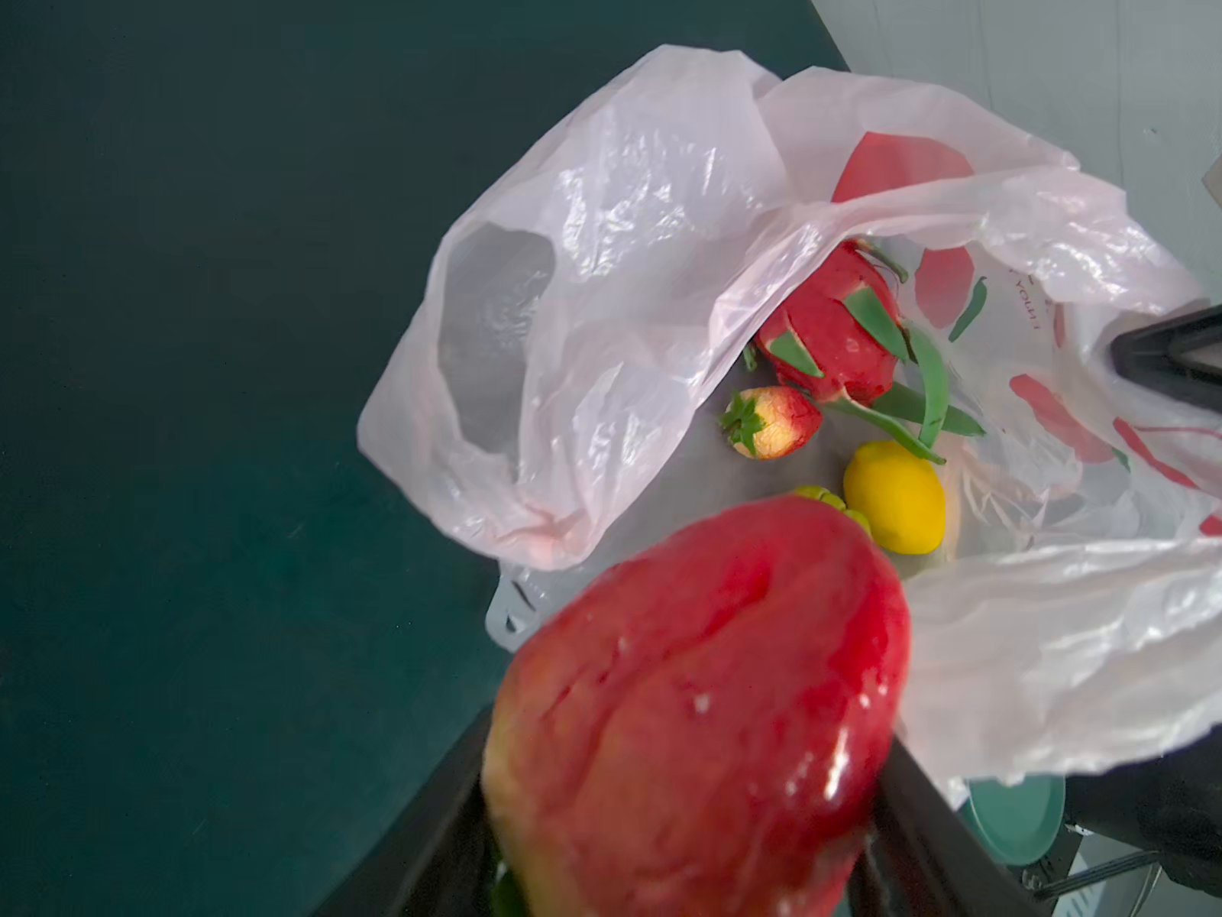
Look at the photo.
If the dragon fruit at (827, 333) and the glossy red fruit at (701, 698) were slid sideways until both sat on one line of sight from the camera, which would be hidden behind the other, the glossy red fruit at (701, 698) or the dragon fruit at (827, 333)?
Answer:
The dragon fruit
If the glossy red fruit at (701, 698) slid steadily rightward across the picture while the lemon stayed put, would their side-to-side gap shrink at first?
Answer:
Yes
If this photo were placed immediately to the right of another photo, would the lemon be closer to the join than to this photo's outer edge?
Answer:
No
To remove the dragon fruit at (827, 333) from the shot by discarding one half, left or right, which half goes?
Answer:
Right
